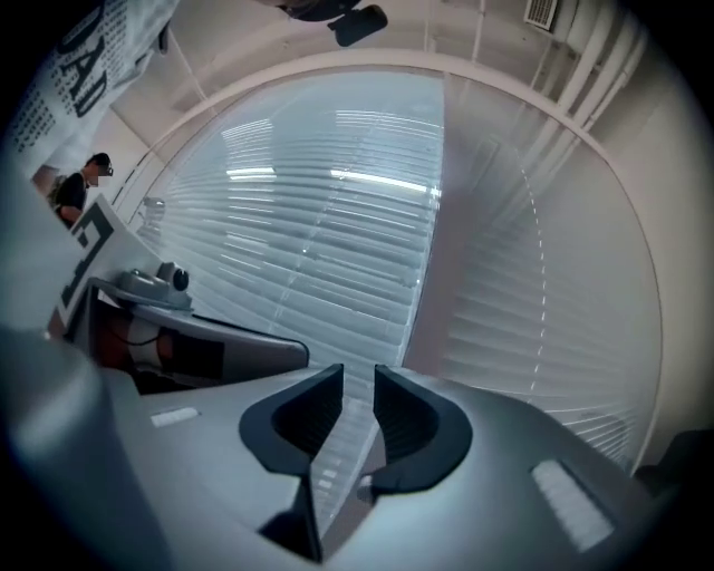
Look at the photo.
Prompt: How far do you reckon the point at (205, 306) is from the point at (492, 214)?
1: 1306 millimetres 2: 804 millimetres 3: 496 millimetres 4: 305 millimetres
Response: 3

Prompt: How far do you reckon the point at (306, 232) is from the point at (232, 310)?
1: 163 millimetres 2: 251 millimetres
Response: 1

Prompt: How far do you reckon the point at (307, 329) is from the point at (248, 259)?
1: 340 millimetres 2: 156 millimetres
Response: 2

